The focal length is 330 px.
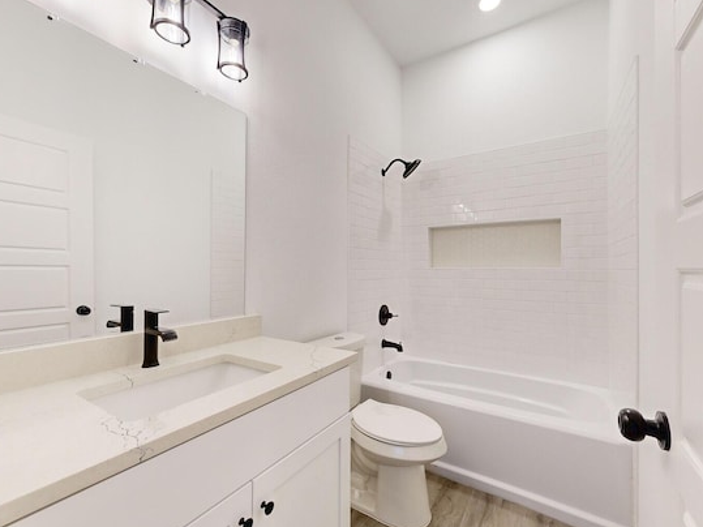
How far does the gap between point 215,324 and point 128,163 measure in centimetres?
66

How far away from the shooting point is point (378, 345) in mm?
2558

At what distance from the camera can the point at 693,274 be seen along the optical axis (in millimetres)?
563

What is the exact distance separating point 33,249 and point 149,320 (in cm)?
35

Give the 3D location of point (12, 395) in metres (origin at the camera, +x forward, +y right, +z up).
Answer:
(0.82, -0.82, -0.32)

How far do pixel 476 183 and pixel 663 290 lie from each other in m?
2.05

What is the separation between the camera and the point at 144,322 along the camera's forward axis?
1.11 metres

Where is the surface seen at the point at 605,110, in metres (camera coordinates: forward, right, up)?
(2.14, 1.65, 0.99)

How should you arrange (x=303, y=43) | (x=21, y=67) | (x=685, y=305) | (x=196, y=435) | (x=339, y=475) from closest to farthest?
(x=685, y=305) → (x=196, y=435) → (x=21, y=67) → (x=339, y=475) → (x=303, y=43)

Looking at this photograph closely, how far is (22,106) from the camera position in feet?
2.99

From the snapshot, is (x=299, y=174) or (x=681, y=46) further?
(x=299, y=174)

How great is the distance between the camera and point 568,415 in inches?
84.0

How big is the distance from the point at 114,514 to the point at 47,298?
2.24ft

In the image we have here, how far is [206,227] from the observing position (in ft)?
4.58

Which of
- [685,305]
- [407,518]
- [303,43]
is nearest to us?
[685,305]

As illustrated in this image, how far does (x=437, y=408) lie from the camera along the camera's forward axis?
194cm

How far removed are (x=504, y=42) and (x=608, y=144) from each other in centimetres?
110

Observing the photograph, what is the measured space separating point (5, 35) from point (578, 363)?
301cm

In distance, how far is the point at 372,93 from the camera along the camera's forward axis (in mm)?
2512

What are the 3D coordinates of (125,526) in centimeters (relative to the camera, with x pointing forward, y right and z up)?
(59, -39, -46)

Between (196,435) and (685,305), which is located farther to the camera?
(196,435)

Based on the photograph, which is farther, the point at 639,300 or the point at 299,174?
the point at 299,174

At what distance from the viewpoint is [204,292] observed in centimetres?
138
